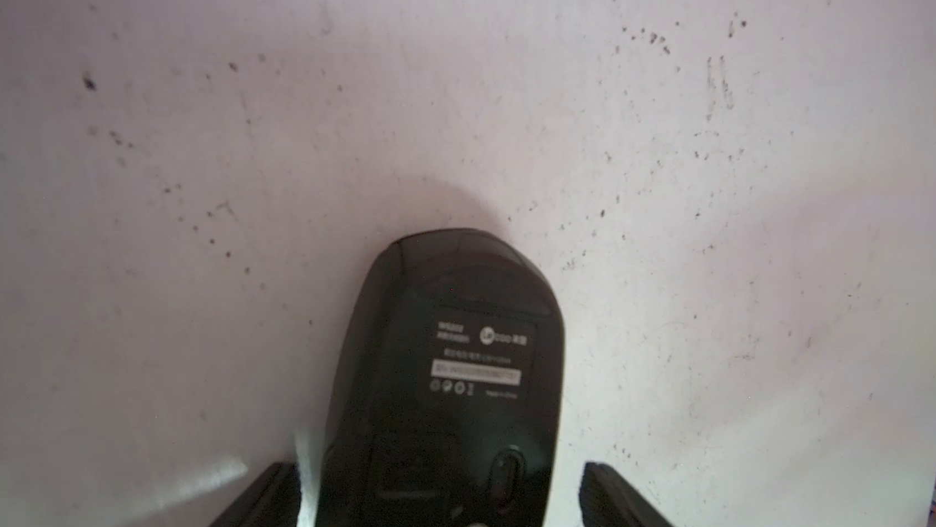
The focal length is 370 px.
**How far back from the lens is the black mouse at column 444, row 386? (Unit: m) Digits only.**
0.080

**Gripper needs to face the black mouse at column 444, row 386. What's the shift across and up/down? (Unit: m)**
right by 0.002 / up by 0.032

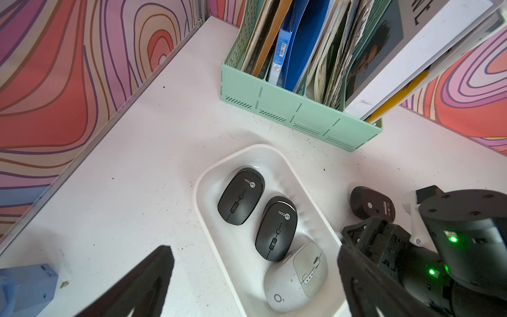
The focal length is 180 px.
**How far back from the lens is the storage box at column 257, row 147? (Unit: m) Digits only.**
0.310

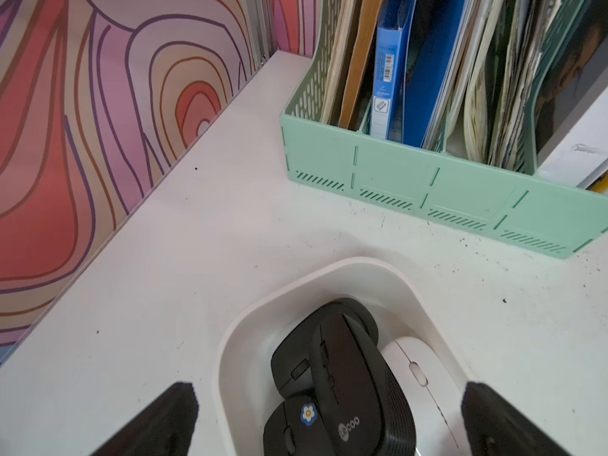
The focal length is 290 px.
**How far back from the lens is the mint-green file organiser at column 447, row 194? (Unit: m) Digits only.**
0.290

